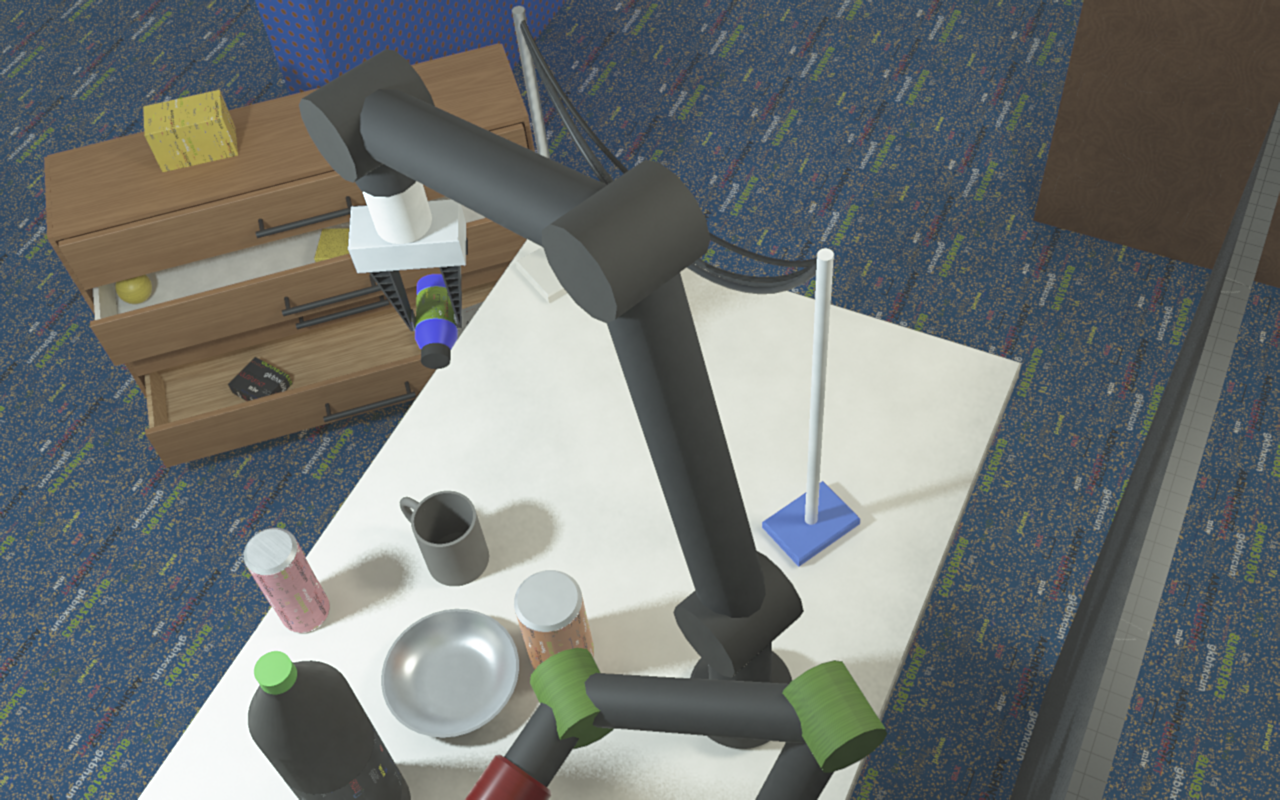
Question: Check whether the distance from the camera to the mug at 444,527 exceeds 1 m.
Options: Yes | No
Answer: Yes

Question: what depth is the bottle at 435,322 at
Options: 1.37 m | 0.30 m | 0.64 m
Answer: 1.37 m

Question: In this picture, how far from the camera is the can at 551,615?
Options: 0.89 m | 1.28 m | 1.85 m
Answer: 1.28 m

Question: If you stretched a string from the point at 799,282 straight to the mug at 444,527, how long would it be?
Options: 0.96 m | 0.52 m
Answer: 0.52 m

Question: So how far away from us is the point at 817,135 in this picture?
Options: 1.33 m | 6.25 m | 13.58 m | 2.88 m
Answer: 2.88 m

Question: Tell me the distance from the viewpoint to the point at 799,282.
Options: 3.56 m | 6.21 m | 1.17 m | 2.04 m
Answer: 1.17 m

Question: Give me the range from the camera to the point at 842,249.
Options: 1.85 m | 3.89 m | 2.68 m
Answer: 2.68 m

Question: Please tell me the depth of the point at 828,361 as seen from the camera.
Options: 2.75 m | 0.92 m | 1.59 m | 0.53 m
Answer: 1.59 m

